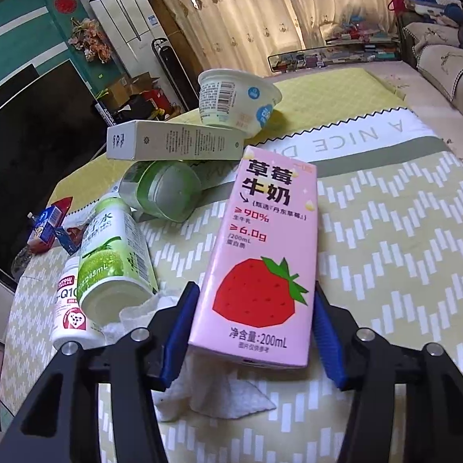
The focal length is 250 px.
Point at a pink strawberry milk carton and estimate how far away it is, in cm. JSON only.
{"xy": [262, 252], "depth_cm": 11.6}
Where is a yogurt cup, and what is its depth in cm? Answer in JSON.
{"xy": [238, 98], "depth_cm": 21.3}
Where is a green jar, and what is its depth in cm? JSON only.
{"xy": [162, 190], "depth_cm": 19.5}
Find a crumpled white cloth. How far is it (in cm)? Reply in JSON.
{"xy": [210, 392], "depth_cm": 11.5}
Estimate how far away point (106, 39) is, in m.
1.526
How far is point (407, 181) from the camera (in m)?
0.159
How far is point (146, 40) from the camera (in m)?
1.709
